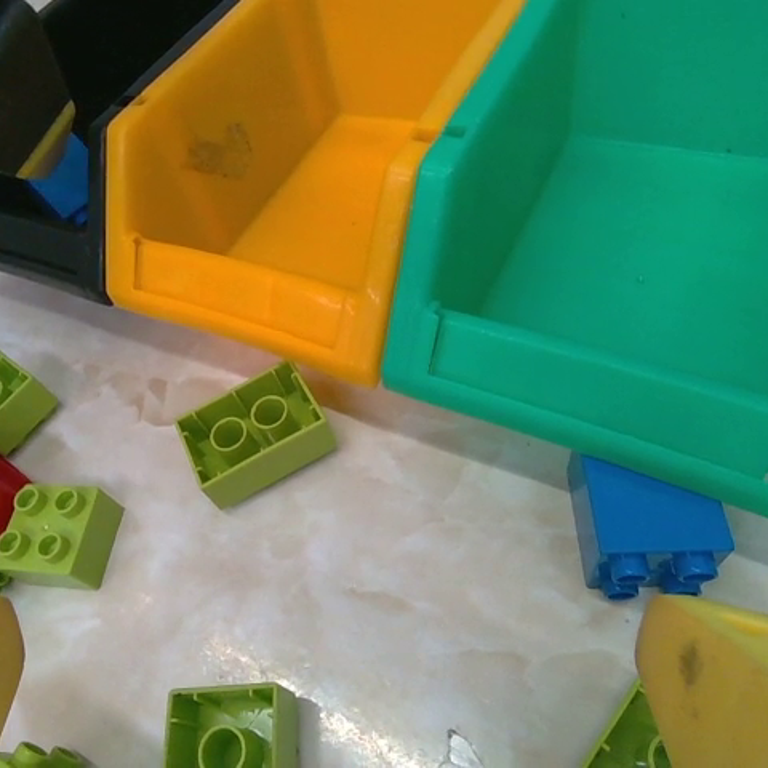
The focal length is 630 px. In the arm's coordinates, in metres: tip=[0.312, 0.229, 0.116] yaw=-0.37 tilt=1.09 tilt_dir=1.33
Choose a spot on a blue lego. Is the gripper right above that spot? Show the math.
Blue lego: at (647, 525)
Where the gripper would land: (416, 726)
Gap right in the picture ≈ 0.067 m
Gap up in the picture ≈ 0.041 m
Picture right, in the arm's axes = (cos(yaw), sin(yaw)) = (cos(-0.37), sin(-0.37)) = (0.932, -0.362)
Picture up, in the arm's axes = (-sin(yaw), cos(yaw)) = (0.362, 0.932)
Move = gap right * picture right + gap up * picture up = 0.067 * (0.932, -0.362) + 0.041 * (0.362, 0.932) = (0.077, 0.014) m
Target = tip + move = (0.312, 0.229) + (0.077, 0.014) = (0.389, 0.243) m
Distance to move = sqrt(0.077^2 + 0.014^2) = 0.078 m
Lined up (within 0.02 m)? 0.078 >= 0.02, so no
